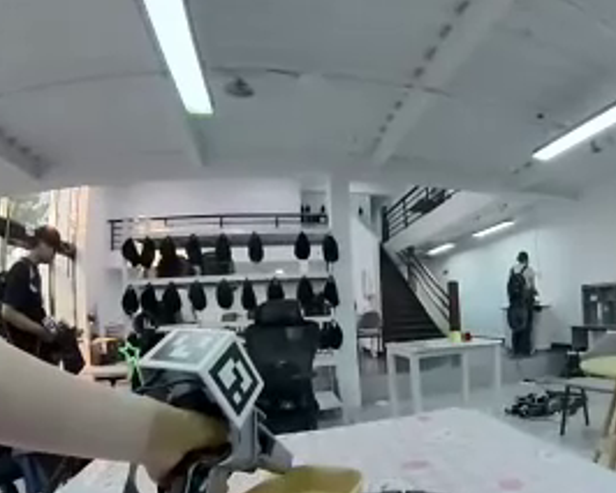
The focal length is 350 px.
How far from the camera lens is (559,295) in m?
4.484

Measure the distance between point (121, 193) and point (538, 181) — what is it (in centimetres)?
833.5

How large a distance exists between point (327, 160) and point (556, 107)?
8.499ft

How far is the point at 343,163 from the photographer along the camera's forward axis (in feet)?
14.082

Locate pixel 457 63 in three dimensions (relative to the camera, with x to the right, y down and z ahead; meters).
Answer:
(0.967, -1.328, 2.236)

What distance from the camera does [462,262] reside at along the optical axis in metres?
6.562

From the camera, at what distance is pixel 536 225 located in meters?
5.055

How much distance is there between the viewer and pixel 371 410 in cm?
356.3

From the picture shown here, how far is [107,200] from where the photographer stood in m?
7.997

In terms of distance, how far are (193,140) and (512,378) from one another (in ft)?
15.866

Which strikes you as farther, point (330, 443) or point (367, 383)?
point (367, 383)

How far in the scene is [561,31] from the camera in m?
1.932

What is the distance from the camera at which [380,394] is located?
4040mm

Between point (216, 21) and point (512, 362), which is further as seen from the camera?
point (512, 362)

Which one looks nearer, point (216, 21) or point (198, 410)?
point (198, 410)

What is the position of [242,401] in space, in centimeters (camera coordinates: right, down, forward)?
(-6.9, 14.7, 32.3)

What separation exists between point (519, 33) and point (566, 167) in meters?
2.818
